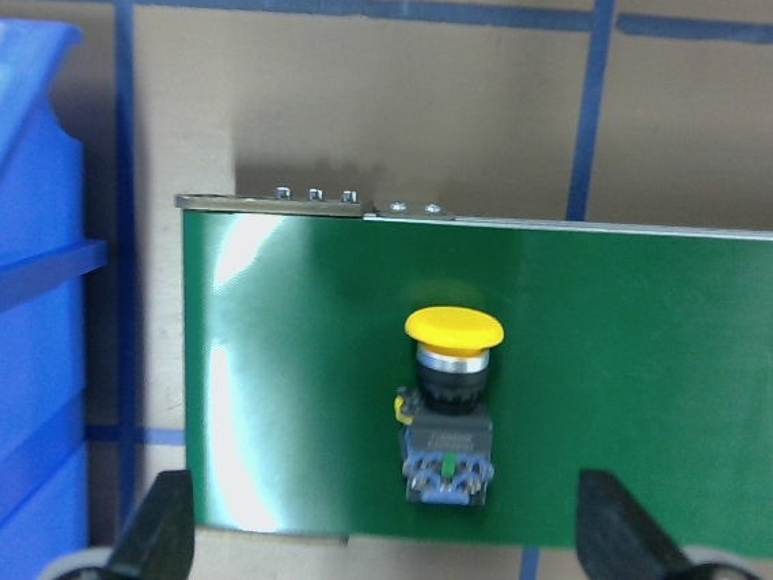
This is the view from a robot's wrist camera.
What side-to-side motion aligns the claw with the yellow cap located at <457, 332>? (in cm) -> 3.5 cm to the right, roughly.
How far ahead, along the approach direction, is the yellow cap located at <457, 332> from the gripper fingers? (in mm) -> Something like 105 mm.
